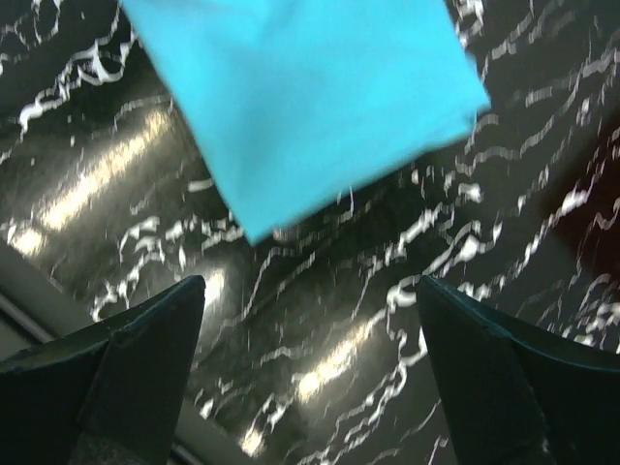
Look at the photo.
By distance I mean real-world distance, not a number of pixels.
Going straight from the spot at (565, 175) to the spot at (151, 102) covers 35.2 centimetres.
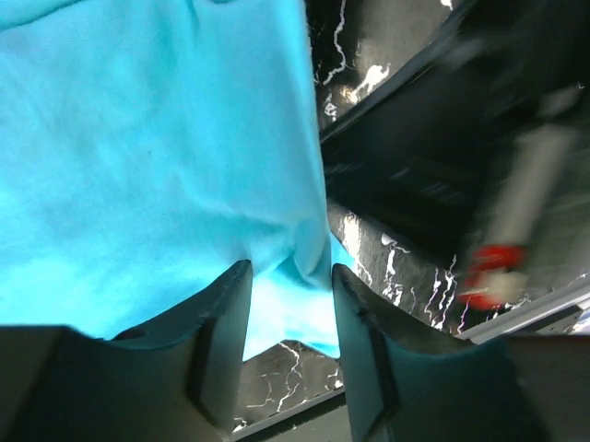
Going straight from the spot at (521, 127) to the spot at (334, 389) covers 33.0 centimetres.
